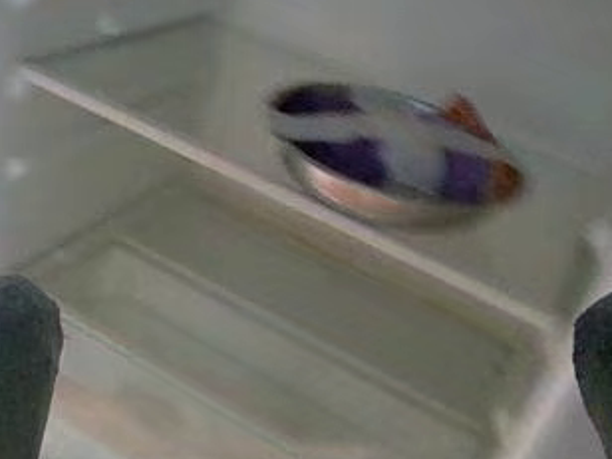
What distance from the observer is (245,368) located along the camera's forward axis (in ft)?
1.99

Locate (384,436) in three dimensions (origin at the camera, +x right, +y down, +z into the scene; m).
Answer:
(0.054, 0.147, 0.567)

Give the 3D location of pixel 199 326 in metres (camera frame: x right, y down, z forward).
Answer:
(-0.087, 0.079, 0.639)

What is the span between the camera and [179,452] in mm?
601

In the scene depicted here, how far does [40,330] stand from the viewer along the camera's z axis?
0.09m

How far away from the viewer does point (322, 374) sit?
623 millimetres

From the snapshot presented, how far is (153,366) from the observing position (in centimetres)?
57.6

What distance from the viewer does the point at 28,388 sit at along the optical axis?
0.285ft

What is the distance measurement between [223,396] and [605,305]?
49.5 centimetres

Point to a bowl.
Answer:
[390,152]

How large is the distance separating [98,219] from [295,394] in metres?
0.25

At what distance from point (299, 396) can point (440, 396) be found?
11.1cm

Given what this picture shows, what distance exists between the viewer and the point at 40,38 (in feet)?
1.79

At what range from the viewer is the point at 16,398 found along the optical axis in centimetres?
8.3

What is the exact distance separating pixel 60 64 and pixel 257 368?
26.6 cm
